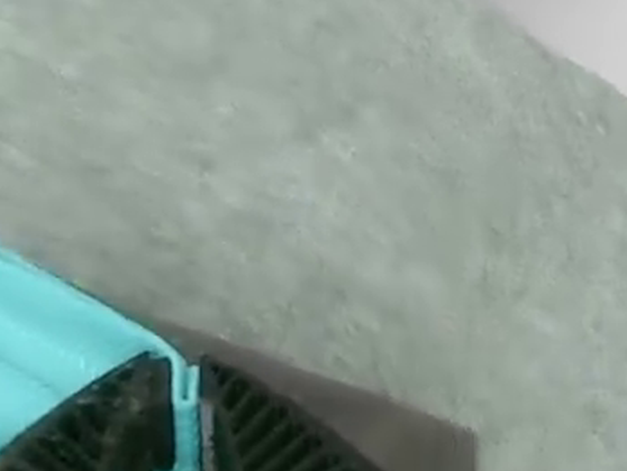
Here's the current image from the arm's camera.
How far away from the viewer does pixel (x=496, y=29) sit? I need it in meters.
roughly 0.409 m
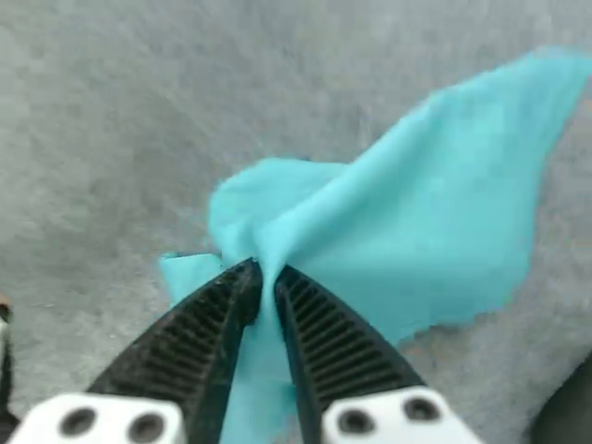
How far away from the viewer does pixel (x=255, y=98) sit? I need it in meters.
roughly 0.219 m
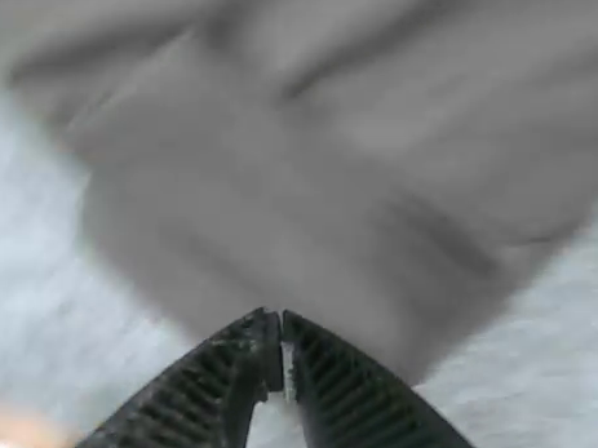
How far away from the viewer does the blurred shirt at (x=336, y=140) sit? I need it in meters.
roughly 0.157 m
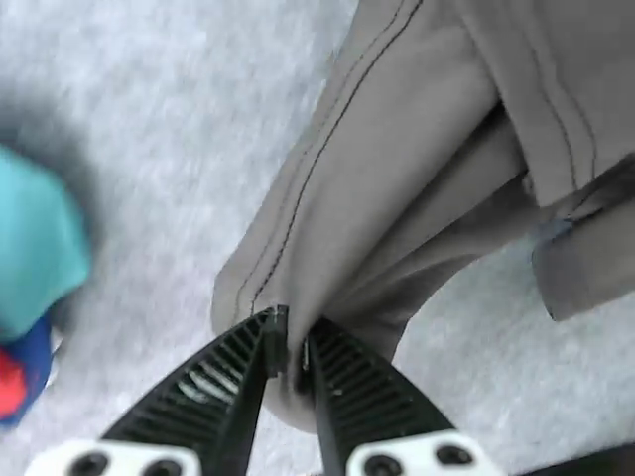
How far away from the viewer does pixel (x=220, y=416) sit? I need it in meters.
roughly 0.086 m
